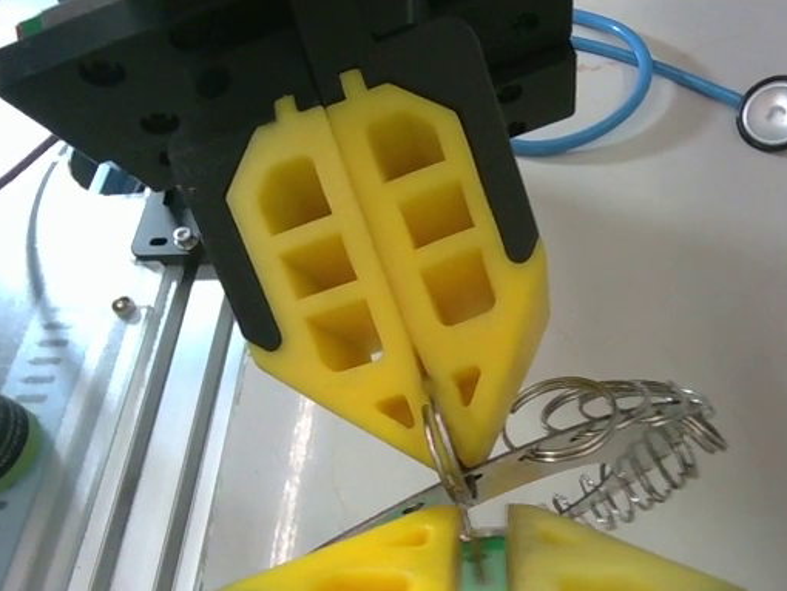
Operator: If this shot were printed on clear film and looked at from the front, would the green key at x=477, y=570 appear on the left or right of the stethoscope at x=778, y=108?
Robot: left
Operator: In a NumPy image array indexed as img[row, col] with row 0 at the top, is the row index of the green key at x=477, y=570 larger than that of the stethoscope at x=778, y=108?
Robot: yes
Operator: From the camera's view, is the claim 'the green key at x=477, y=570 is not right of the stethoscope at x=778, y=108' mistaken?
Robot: no
